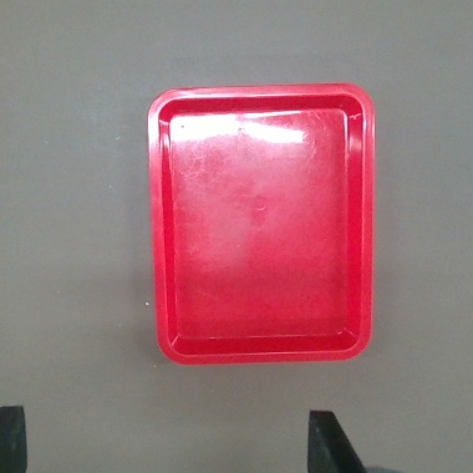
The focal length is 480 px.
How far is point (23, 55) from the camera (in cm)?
57.8
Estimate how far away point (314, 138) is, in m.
0.58
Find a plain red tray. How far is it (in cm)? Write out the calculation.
Position in the image: (263, 230)
Opposite edges: (259, 86), (269, 361)
Apparent span = √((269 - 259)² + (361 - 86)²) = 275 px
Actual span ≈ 32.9 cm
Distance = focal length · actual span / apparent span = 480 · 32.9 / 275 = 57.4 cm
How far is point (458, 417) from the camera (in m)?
0.63
